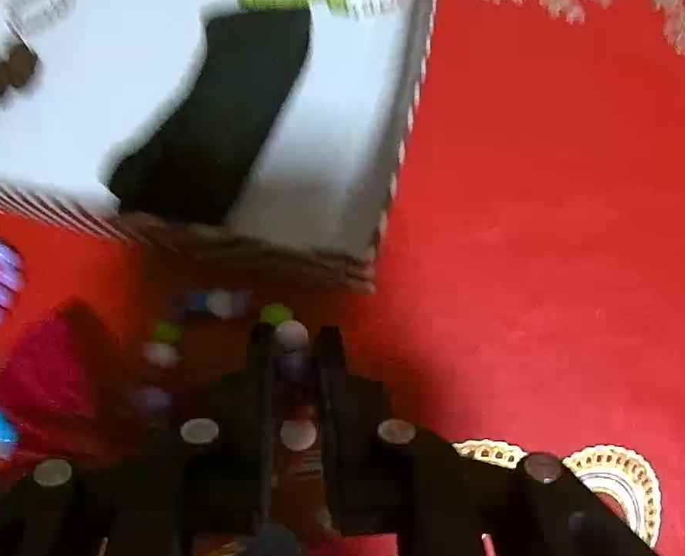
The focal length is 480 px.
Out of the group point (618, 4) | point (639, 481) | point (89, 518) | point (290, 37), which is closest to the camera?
point (89, 518)

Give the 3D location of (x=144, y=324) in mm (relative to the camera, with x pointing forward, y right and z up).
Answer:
(166, -73, -19)

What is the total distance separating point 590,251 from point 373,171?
0.090 meters

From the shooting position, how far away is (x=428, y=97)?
0.625 feet

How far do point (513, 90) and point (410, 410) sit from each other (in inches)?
5.52

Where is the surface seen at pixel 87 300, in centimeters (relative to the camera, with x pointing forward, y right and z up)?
(17.1, -10.1, -1.1)

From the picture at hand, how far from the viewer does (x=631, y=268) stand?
15.8cm

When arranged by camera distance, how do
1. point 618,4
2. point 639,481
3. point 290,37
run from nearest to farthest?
point 639,481 < point 290,37 < point 618,4

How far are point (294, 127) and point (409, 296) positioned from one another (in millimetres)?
84

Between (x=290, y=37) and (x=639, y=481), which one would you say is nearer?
(x=639, y=481)

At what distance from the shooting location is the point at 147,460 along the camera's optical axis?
2.93 inches

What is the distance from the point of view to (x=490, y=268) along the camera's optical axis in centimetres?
16.4

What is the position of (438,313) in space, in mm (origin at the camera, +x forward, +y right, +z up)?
(160, 33, -12)

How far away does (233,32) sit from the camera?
17.0cm

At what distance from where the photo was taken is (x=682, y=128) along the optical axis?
0.577 ft

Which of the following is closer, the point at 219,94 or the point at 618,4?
the point at 219,94

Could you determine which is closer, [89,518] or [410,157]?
[89,518]

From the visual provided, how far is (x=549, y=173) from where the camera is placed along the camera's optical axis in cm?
17.4

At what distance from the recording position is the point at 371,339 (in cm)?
15.9

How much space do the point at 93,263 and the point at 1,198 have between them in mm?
51

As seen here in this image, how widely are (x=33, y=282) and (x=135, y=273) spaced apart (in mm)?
54

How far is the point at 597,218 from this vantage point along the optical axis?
166 millimetres

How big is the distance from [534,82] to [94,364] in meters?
0.220
